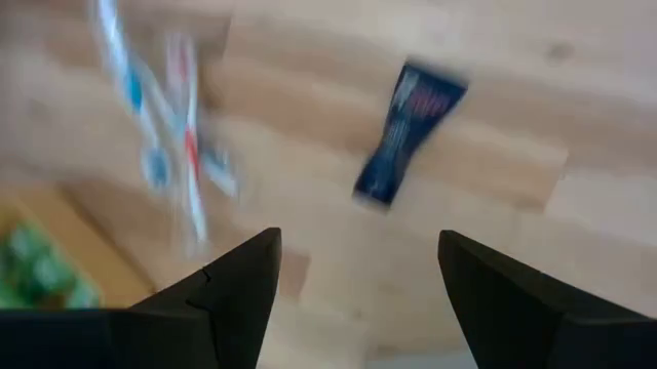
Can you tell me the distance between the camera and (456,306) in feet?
0.31

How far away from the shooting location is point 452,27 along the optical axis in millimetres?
222

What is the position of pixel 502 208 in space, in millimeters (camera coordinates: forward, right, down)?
(230, 120, 15)

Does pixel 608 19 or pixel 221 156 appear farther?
pixel 221 156

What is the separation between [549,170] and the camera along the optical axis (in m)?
0.22

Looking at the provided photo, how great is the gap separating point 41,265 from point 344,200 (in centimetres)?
30.2

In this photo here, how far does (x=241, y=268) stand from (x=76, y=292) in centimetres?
33.5

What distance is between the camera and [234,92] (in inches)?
10.67

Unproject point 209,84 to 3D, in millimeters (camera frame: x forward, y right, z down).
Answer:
(276, -99, -85)

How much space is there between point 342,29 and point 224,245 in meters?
0.20

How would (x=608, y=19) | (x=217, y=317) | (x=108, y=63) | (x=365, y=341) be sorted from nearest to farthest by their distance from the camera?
(x=217, y=317)
(x=608, y=19)
(x=365, y=341)
(x=108, y=63)

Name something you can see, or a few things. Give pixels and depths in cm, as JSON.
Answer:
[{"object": "navy tube", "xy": [408, 133], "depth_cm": 23.7}]

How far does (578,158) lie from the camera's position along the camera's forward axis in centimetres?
21.4

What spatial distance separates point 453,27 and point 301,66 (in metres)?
0.11

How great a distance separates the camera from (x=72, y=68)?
31.3 centimetres

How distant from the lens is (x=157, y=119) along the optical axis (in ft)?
0.97

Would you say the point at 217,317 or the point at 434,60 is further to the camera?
the point at 434,60

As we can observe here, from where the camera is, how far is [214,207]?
29.2 centimetres
